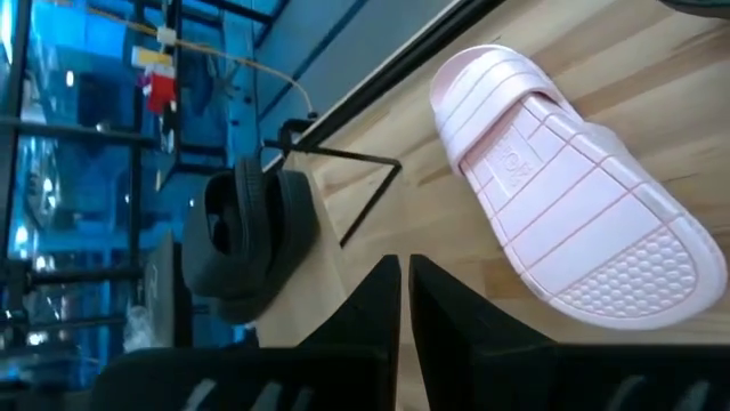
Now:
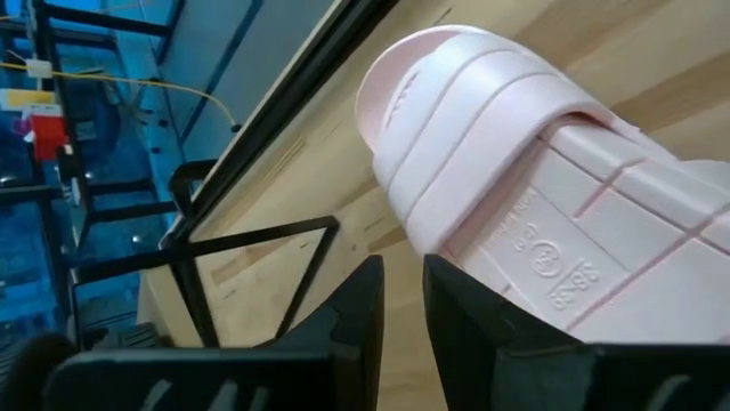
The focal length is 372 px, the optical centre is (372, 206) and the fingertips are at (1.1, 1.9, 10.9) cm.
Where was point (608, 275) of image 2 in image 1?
[536, 166]
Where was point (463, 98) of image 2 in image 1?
[488, 83]
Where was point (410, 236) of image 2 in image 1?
[448, 154]
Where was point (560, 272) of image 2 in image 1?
[517, 166]
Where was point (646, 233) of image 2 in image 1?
[552, 144]
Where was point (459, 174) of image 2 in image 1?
[479, 119]
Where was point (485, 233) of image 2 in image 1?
[486, 152]
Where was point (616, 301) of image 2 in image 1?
[537, 178]
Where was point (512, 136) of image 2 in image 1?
[505, 100]
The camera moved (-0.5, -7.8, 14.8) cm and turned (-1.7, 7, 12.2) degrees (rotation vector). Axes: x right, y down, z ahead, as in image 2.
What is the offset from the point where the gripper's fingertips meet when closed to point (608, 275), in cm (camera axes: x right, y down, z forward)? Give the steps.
Match in image 1: (536, 166)
Lens distortion: small
With the camera's turn undone = (536, 166) rotated by (1.7, -7, -12.2) degrees = (473, 129)
Shift in y = 129 − 275 = -146 px
Pixels from centre = 129 − 206 = -77 px
Depth = (focal length × move down − pixels from centre × move ahead) ÷ shift = (372 × (-7.8) − (-77) × 14.8) ÷ (-146) = (-2901.6 − (-1139.6)) ÷ (-146) = -1762 ÷ (-146) = 12.1 cm
Right of the camera = (x − centre x) × depth ÷ focal length = (608 − 372) × 12.1 ÷ 372 = 7.7 cm
Down from the camera = (y − centre y) × depth ÷ focal length = (275 − 206) × 12.1 ÷ 372 = 2.2 cm
Offset = (right, down, depth) − fingertips = (7.7, 2.2, 12.1) − (1.1, 1.9, 10.9) = (6.6, 0.3, 1.2) cm
Between the fingers? no
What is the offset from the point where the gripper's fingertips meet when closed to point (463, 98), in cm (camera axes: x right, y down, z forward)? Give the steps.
Match in image 1: (488, 83)
Lens distortion: small
With the camera's turn undone = (488, 83) rotated by (1.7, -7, -12.2) degrees = (412, 57)
Shift in x = 412 − 463 = -51 px
Pixels from centre = 412 − 372 = 40 px
Depth = (focal length × move right − pixels from centre × move ahead) ÷ shift = (372 × (-0.5) − 40 × 14.8) ÷ (-51) = (-186 − 592) ÷ (-51) = -778 ÷ (-51) = 15.3 cm
Right of the camera = (x − centre x) × depth ÷ focal length = (463 − 372) × 15.3 ÷ 372 = 3.7 cm
Down from the camera = (y − centre y) × depth ÷ focal length = (98 − 206) × 15.3 ÷ 372 = -4.4 cm
Offset = (right, down, depth) − fingertips = (3.7, -4.4, 15.3) − (1.1, 1.9, 10.9) = (2.6, -6.3, 4.4) cm
Between the fingers? no
